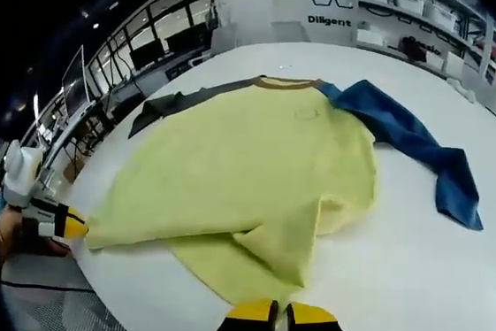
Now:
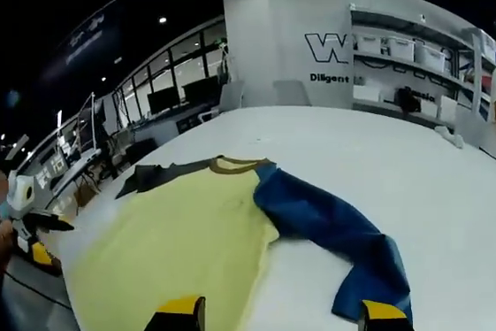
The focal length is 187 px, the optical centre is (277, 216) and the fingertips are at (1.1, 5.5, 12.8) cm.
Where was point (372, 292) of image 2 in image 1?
[459, 197]
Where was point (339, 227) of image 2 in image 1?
[421, 140]
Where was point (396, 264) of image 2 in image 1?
[470, 175]
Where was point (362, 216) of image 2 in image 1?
[431, 135]
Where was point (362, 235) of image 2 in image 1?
[441, 149]
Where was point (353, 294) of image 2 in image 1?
[450, 196]
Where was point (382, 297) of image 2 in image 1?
[464, 202]
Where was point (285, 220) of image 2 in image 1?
[381, 126]
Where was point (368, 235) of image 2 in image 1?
[446, 149]
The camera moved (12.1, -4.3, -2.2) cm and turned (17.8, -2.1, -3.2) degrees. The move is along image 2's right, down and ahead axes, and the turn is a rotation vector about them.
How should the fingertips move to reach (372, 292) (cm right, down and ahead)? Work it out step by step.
Match in image 1: (459, 197)
Lens distortion: too large to triangulate
Estimated depth ≈ 15.2 cm
Right of the camera ≈ 9.1 cm
Down from the camera ≈ 7.2 cm
From the fingertips = (right, down, depth) − fingertips = (9.1, 7.2, 15.2) − (1.1, 5.5, 12.8) = (8.0, 1.7, 2.4) cm
If I closed now, would that point be between the fingertips? no
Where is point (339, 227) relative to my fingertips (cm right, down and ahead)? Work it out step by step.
Match in image 1: (421, 140)
Lens distortion: too large to triangulate
Estimated depth ≈ 20.7 cm
Right of the camera ≈ 7.1 cm
Down from the camera ≈ 1.3 cm
From the fingertips = (right, down, depth) − fingertips = (7.1, 1.3, 20.7) − (1.1, 5.5, 12.8) = (6.0, -4.2, 7.9) cm
If I closed now, would that point be between the fingertips? no
